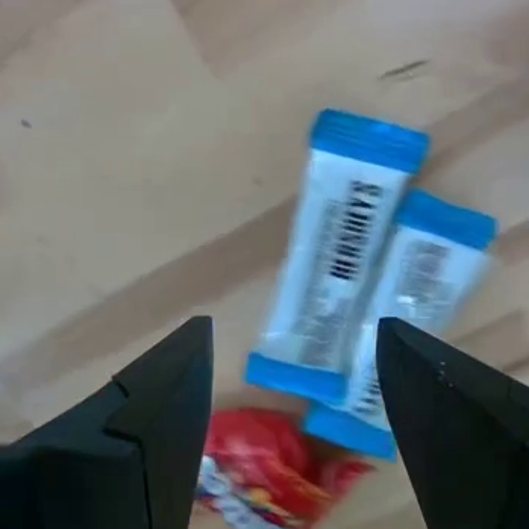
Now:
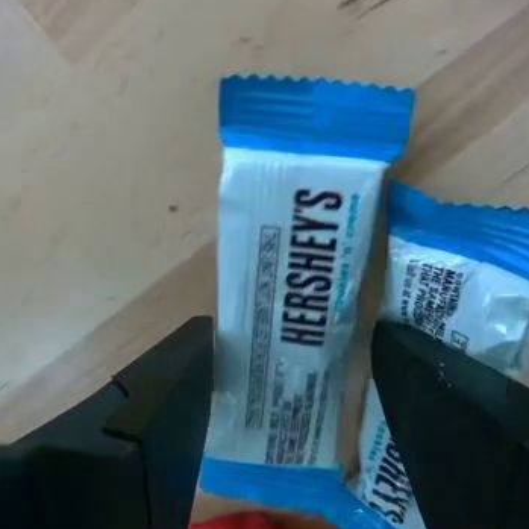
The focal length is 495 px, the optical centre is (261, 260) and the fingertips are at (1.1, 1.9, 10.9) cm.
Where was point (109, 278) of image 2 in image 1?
[210, 221]
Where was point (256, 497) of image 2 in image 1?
[282, 390]
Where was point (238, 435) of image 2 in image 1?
[284, 339]
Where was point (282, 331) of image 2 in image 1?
[331, 268]
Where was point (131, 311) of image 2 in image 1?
[222, 241]
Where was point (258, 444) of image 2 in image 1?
[295, 347]
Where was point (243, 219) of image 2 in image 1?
[320, 194]
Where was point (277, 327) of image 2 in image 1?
[328, 265]
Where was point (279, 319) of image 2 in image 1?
[330, 259]
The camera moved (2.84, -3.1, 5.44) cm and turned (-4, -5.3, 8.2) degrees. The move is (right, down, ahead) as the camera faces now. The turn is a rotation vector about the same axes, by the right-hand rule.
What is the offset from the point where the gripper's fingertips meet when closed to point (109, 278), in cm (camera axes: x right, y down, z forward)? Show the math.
Same point in image 1: (210, 221)
Lens distortion: small
Without the rotation = (210, 221) rotated by (4, 5.3, -8.2) degrees = (248, 191)
Shift in x = 248 - 109 = 139 px
Pixels from centre = 248 - 261 = -13 px
Depth = (focal length * move right - pixels from centre * move ahead) / shift = (495 * 2.84 - (-13) * 5.44) / 139 = (1405.8 - (-70.72)) / 139 = 1476.52 / 139 = 10.6 cm
Right of the camera = (x - centre x) * depth / focal length = (109 - 261) * 10.6 / 495 = -3.3 cm
Down from the camera = (y - centre y) * depth / focal length = (278 - 260) * 10.6 / 495 = 0.4 cm
Offset = (right, down, depth) - fingertips = (-3.3, 0.4, 10.6) - (1.1, 1.9, 10.9) = (-4.4, -1.5, -0.3) cm
If I closed now, would that point be between the fingertips? maybe
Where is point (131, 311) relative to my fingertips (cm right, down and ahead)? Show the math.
Same point in image 1: (222, 241)
Lens distortion: small
Without the rotation = (222, 241) rotated by (4, 5.3, -8.2) degrees = (263, 209)
Shift in x = 263 - 131 = 132 px
Pixels from centre = 263 - 261 = 2 px
Depth = (focal length * move right - pixels from centre * move ahead) / shift = (495 * 2.84 - 2 * 5.44) / 132 = (1405.8 - 10.88) / 132 = 1394.92 / 132 = 10.6 cm
Right of the camera = (x - centre x) * depth / focal length = (131 - 261) * 10.6 / 495 = -2.8 cm
Down from the camera = (y - centre y) * depth / focal length = (311 - 260) * 10.6 / 495 = 1.1 cm
Offset = (right, down, depth) - fingertips = (-2.8, 1.1, 10.6) - (1.1, 1.9, 10.9) = (-3.9, -0.8, -0.3) cm
If I closed now, would that point be between the fingertips? maybe
